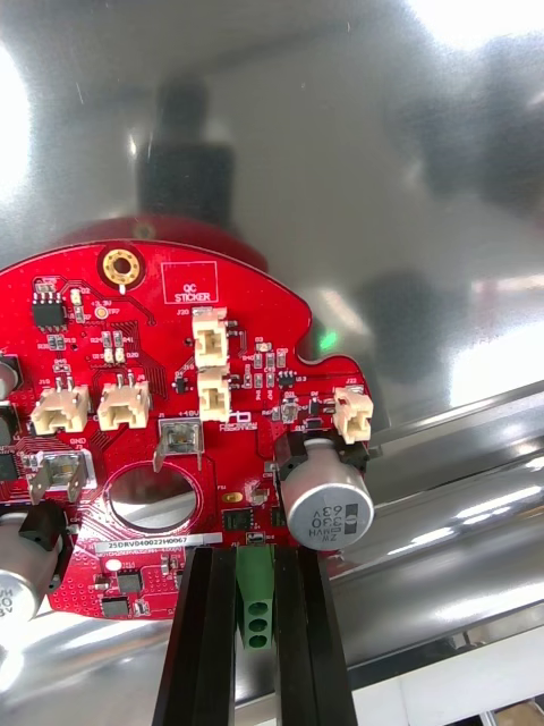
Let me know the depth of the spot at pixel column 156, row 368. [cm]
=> 9 centimetres.
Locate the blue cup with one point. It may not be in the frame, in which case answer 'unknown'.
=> unknown
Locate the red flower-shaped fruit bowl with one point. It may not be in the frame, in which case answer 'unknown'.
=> unknown
